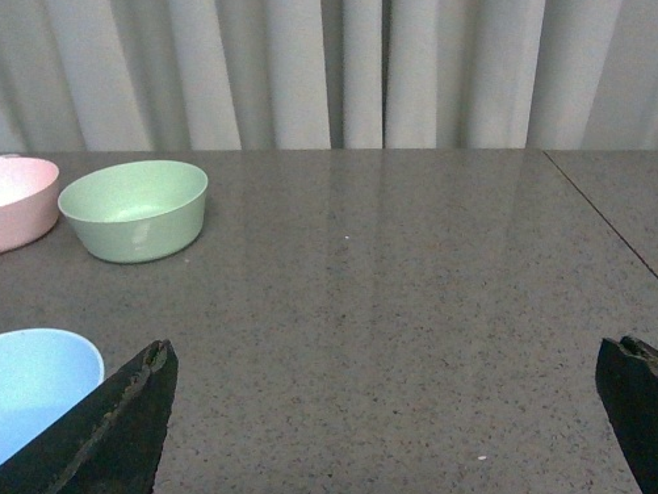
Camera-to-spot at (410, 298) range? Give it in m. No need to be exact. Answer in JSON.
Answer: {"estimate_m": 0.37}
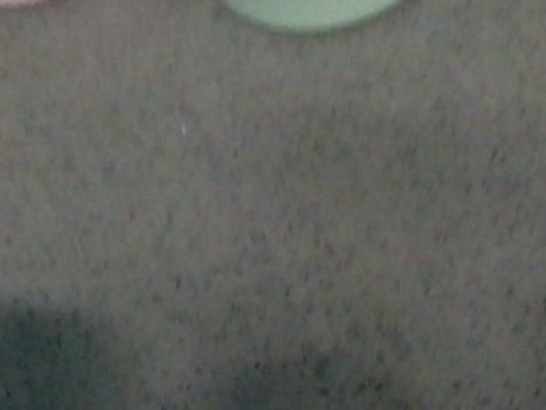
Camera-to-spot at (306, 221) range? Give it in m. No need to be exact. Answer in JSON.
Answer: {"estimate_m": 0.28}
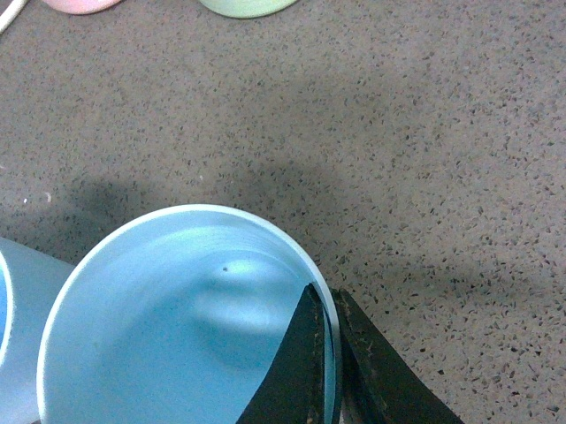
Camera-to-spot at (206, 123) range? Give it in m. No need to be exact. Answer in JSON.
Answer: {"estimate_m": 0.22}
